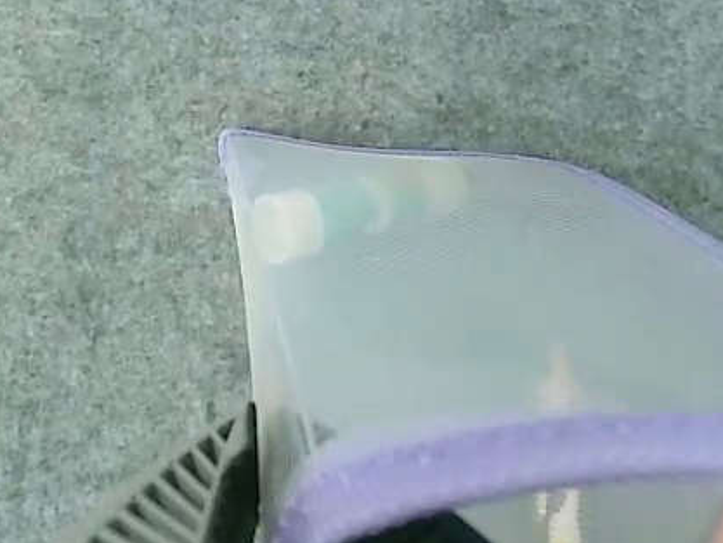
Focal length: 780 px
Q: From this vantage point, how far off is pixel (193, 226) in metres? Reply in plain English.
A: Roughly 0.282 m.
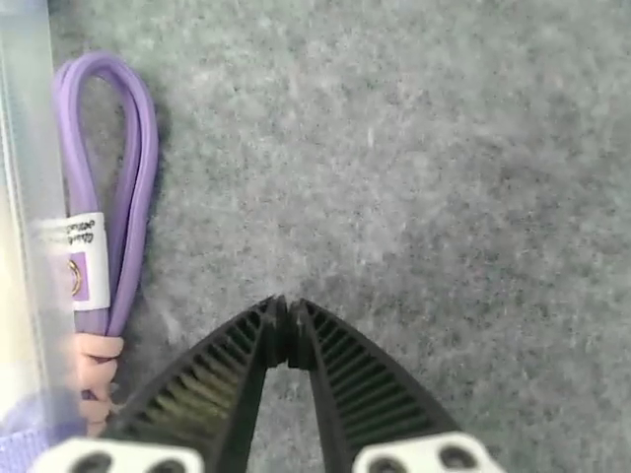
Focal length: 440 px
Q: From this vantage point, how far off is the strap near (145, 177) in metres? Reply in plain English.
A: Roughly 0.147 m.
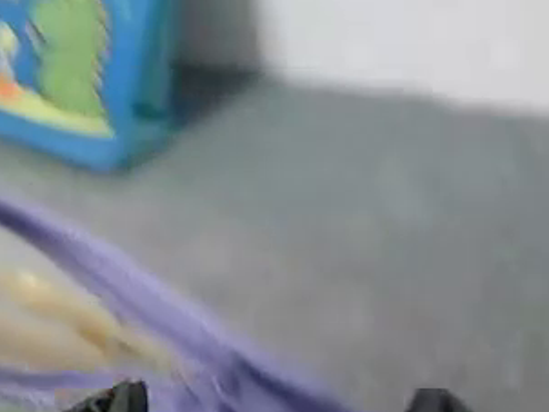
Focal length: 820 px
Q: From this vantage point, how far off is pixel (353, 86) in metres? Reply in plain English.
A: Roughly 0.575 m.
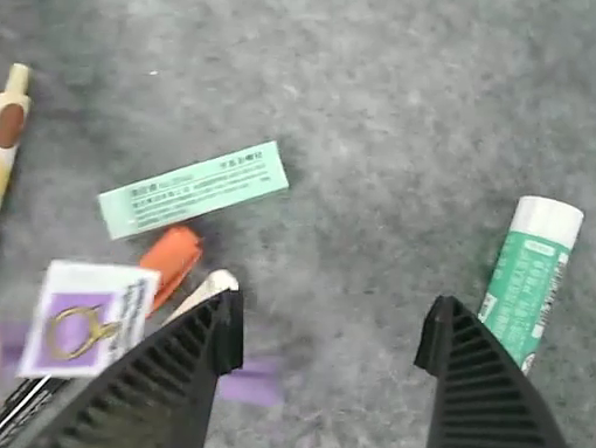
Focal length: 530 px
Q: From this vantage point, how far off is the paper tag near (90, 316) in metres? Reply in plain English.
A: Roughly 0.143 m.
